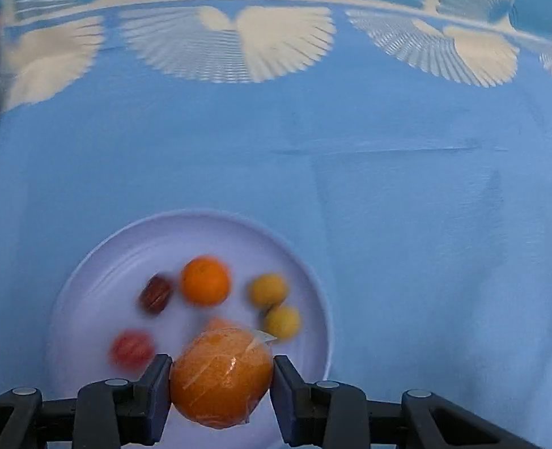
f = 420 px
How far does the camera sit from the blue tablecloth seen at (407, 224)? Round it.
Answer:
~0.37 metres
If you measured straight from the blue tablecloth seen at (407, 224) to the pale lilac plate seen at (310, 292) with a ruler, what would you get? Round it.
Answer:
~0.12 metres
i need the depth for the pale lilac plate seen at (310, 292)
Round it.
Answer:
~0.30 metres
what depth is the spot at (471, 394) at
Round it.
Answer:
~0.28 metres
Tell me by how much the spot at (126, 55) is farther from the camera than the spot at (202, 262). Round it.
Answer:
~0.17 metres
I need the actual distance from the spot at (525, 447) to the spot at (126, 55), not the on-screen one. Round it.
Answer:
~0.54 metres
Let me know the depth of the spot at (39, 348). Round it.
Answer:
~0.28 metres
